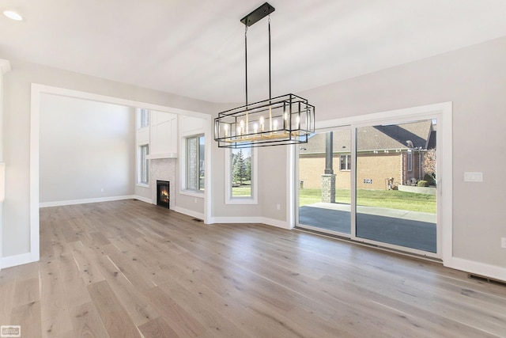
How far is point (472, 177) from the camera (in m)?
2.838
